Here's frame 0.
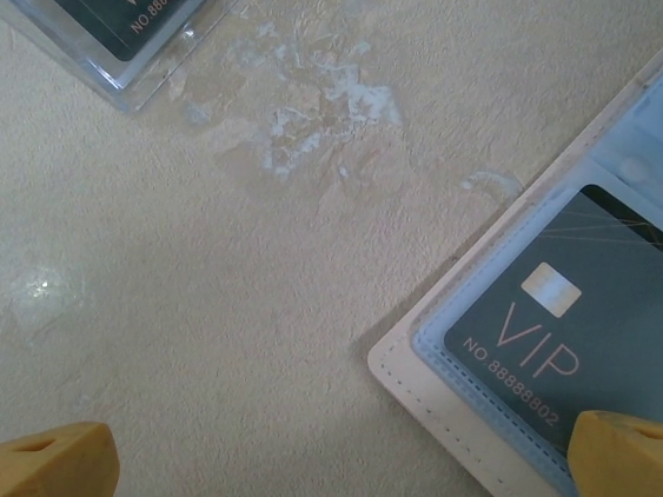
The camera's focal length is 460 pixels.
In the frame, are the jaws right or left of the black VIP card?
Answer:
left
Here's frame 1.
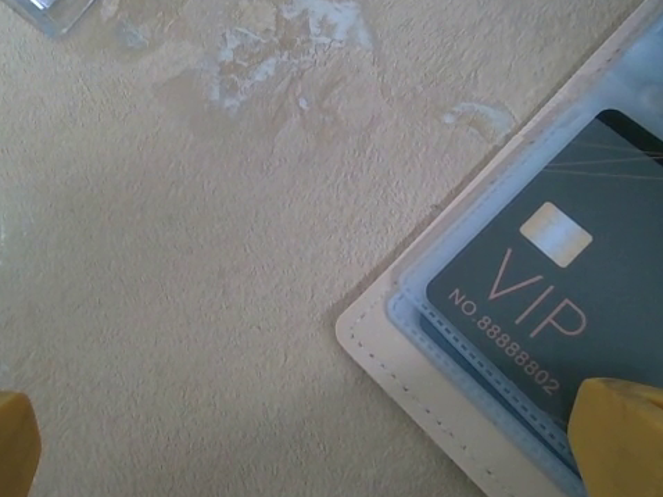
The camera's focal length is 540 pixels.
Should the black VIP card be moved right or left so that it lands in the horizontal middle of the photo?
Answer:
left
